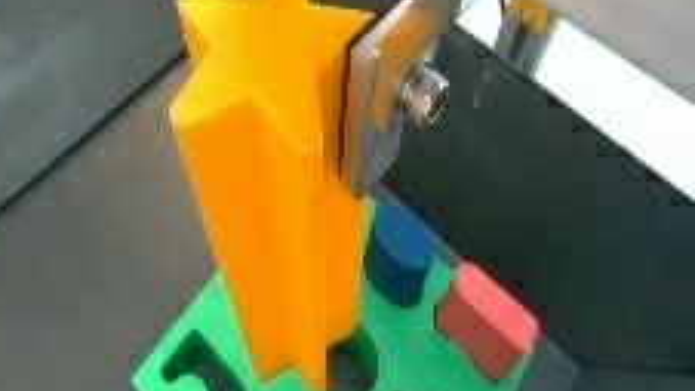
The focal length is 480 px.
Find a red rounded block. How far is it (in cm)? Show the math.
Position in the image: (475, 315)
Endpoints: (458, 344), (506, 296)
Size in pixels = sqrt((506 - 458)^2 + (344 - 296)^2) = 68 px
Real size: about 4.9 cm
Depth = focal length * real size / size in pixels = 480 * 4.9 / 68 = 34.6 cm
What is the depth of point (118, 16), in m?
0.55
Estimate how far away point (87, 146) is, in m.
0.53
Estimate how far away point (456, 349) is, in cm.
38.6
